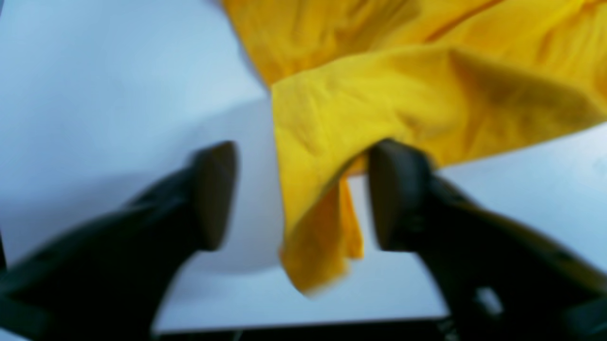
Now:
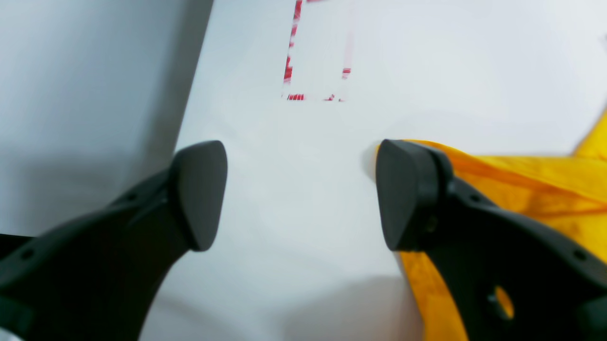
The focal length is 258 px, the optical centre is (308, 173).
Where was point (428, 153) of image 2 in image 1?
on the gripper
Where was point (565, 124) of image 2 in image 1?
out of view
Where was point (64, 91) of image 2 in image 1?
out of view
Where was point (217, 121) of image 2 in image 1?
out of view
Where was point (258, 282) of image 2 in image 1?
[115, 155]
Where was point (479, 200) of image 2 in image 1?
on the gripper
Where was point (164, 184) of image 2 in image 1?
on the gripper
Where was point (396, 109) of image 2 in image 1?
out of view
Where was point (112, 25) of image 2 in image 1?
out of view
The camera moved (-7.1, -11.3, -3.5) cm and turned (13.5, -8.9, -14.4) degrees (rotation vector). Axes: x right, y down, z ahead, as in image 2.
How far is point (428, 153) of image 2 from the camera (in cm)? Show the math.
In image 1: it moves with the camera, so can't triangulate
Depth ≈ 8.0 cm
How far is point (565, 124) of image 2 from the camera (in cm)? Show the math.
In image 1: out of view, so can't triangulate
Depth ≈ 22.6 cm
